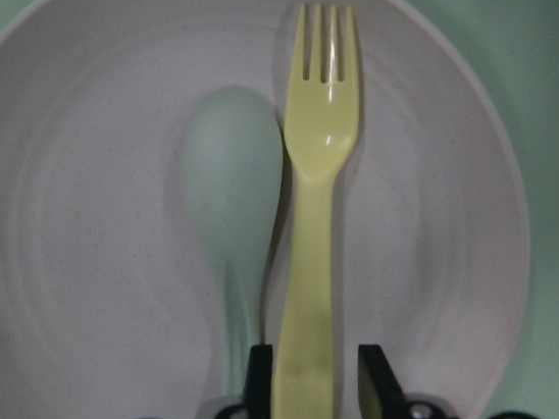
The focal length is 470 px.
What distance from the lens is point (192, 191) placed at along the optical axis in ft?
0.54

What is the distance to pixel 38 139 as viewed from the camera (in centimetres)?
17.4

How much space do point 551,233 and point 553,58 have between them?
62mm

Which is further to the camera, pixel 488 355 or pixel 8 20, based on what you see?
pixel 8 20

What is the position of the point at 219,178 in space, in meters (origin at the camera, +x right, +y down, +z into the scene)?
(-0.020, -0.010, 0.161)

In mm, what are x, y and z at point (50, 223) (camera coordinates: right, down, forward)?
(-88, 6, 182)

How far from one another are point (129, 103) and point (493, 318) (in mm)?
147

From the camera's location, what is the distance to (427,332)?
0.566 feet

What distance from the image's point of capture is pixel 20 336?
0.18m

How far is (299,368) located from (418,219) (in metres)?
0.07

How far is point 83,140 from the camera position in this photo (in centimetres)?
17.7

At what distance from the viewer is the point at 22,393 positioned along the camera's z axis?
0.18 meters

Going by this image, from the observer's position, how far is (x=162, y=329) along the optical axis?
0.609ft

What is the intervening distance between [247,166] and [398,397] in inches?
3.37

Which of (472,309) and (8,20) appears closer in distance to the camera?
(472,309)

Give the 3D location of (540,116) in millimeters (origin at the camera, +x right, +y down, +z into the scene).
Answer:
(92, -33, 166)

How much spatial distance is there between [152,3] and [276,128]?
0.06 meters

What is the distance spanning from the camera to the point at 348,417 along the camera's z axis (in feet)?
0.58

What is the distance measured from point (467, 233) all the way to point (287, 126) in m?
0.07

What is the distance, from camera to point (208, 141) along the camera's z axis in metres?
0.16
